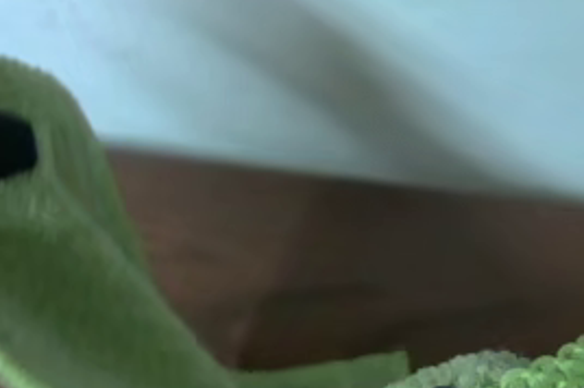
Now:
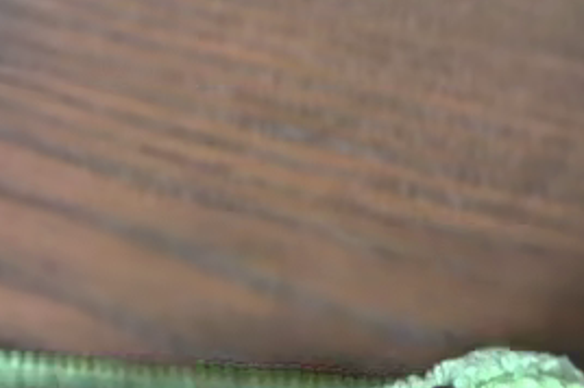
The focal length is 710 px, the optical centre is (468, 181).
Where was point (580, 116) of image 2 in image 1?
out of view
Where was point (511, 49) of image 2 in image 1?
out of view
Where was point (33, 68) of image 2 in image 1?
out of view
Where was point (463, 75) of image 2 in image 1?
out of view
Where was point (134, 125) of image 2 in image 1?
out of view
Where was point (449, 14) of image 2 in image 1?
out of view
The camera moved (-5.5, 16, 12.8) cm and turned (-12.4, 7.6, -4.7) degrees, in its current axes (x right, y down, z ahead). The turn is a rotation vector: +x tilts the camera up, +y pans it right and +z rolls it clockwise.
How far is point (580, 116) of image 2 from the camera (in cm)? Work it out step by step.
In image 1: out of view, so can't triangulate
Depth ~ 16.7 cm
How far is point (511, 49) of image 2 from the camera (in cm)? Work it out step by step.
In image 1: out of view, so can't triangulate
Depth ~ 17.5 cm
